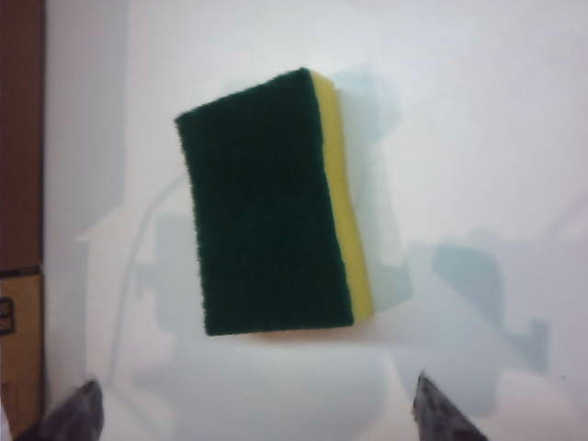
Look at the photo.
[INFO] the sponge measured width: 73 mm
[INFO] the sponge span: 104 mm
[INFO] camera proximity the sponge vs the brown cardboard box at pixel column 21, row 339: the sponge
